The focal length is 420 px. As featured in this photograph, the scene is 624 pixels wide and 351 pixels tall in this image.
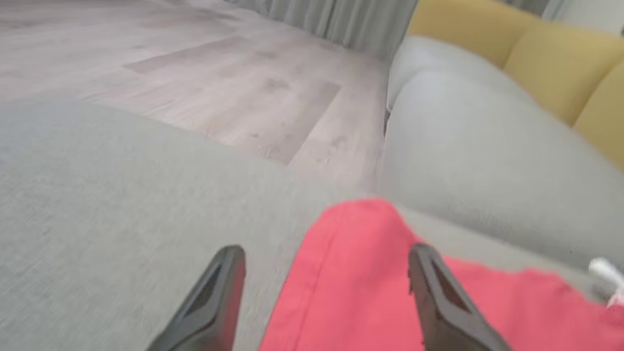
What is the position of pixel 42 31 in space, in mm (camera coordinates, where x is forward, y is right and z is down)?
(1620, -999, -531)

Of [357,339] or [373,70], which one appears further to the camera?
[373,70]

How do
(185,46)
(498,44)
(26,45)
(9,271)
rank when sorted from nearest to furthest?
(9,271)
(26,45)
(185,46)
(498,44)

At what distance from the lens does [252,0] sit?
360.9 centimetres

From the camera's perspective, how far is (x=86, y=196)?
269mm

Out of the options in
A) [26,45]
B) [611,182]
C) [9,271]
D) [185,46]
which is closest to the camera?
[9,271]

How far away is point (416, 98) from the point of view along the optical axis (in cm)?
119.2

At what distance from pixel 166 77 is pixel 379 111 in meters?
1.037

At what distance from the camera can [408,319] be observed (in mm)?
239

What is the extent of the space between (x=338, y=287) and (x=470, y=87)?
3.785ft

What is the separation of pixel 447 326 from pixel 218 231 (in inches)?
8.23

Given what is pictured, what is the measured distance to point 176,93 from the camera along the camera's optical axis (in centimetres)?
149.7

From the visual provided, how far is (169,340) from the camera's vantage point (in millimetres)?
74

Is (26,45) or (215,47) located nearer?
(26,45)

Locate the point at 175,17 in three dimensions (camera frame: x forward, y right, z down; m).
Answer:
(2.522, -0.781, -0.900)

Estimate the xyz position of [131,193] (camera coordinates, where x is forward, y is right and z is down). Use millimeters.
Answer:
(286, -122, 13)

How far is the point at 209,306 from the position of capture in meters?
0.083

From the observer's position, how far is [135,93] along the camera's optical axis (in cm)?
138.0

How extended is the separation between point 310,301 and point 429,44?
7.159 feet

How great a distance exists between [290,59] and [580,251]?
2156 mm

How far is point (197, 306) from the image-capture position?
0.084 metres

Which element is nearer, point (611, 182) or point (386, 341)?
point (386, 341)

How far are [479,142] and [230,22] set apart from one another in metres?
2.497
